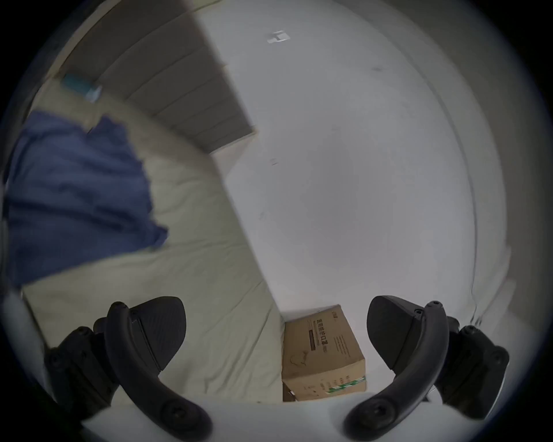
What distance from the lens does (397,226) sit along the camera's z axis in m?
1.104

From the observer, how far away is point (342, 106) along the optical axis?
1.035 meters

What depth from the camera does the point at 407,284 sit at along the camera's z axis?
1138mm

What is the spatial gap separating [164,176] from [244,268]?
63.7cm

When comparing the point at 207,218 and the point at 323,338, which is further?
the point at 323,338

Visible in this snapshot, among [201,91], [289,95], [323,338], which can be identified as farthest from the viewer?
[289,95]

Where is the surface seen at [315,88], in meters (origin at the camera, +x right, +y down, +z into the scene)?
(0.318, -1.098, 1.028)

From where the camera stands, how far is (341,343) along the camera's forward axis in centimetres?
80.6

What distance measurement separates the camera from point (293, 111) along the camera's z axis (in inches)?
41.89

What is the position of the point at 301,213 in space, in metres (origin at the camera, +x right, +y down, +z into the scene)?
(0.172, -0.057, 1.147)

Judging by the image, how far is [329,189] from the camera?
1116 millimetres

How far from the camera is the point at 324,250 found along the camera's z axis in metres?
1.166

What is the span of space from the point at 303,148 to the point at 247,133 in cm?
41.2

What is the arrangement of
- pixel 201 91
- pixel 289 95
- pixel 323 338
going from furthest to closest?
pixel 289 95, pixel 323 338, pixel 201 91

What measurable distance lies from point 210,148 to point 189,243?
77.9 centimetres

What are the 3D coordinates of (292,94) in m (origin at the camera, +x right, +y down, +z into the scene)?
(0.125, -1.016, 1.047)

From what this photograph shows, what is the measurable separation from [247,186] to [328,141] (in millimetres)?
681

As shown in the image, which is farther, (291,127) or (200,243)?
(291,127)

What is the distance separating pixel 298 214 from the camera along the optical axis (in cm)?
114.9

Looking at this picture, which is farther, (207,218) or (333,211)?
(333,211)

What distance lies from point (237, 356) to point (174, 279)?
0.361 meters

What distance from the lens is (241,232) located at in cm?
108.0

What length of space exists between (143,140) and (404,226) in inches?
66.42
